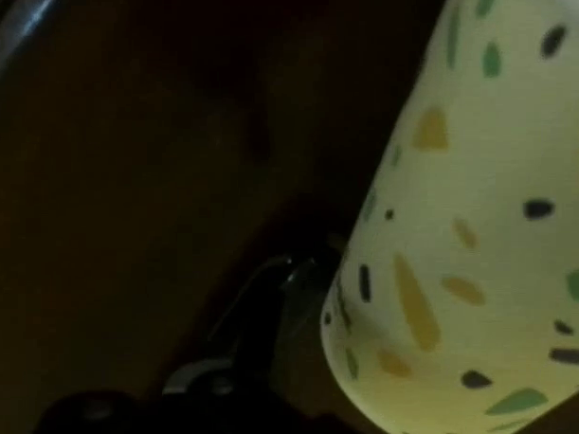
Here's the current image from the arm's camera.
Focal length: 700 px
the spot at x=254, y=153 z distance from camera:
18 cm
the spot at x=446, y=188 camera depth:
12 cm
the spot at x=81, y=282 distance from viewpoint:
20 cm
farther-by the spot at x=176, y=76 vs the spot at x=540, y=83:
7 cm
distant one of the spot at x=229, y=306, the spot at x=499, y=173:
The spot at x=229, y=306
